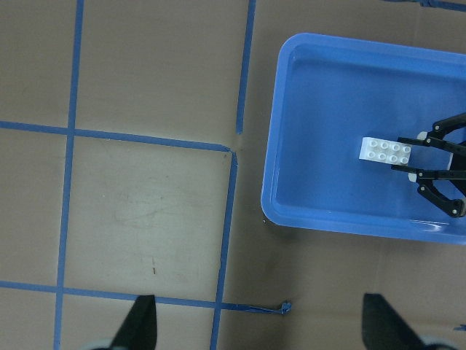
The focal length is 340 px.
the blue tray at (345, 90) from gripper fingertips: 0.407 metres
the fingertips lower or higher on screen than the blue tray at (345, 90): lower
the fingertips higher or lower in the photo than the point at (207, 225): lower
